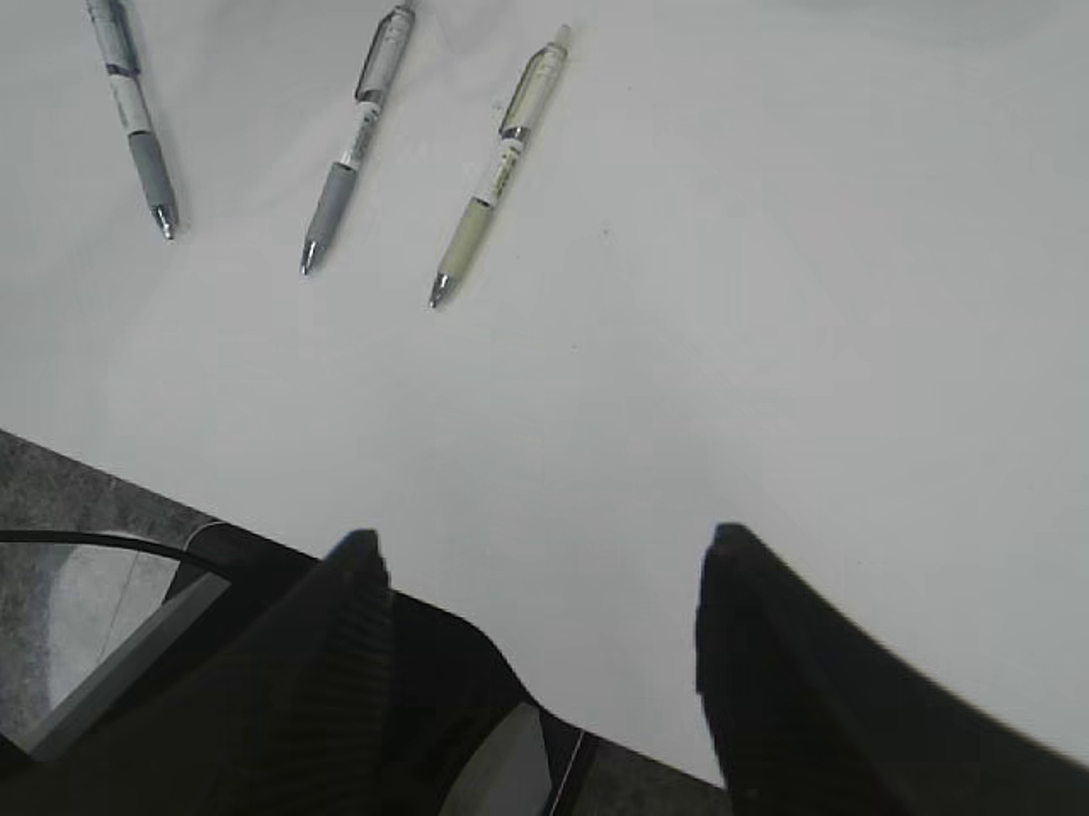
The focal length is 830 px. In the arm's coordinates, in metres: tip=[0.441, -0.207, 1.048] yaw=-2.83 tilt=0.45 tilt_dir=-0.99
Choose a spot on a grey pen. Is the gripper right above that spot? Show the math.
Grey pen: pixel (392, 38)
Going straight down, the gripper lands at: (600, 434)
Error right in the picture ≈ -0.101 m
Error up in the picture ≈ 0.191 m
Picture right, in the arm's axes = (cos(yaw), sin(yaw)) = (cos(-2.83), sin(-2.83)) = (-0.952, -0.307)
Picture up, in the arm's axes = (-sin(yaw), cos(yaw)) = (0.307, -0.952)
Move = error right · picture right + error up · picture up = -0.101 · (-0.952, -0.307) + 0.191 · (0.307, -0.952) = (0.155, -0.151) m
Target = tip + move = (0.441, -0.207) + (0.155, -0.151) = (0.596, -0.358) m
Length of the move = √(0.155² + (-0.151)²) = 0.216 m
Lined up (within 0.02 m)? 0.216 ≥ 0.02, so no
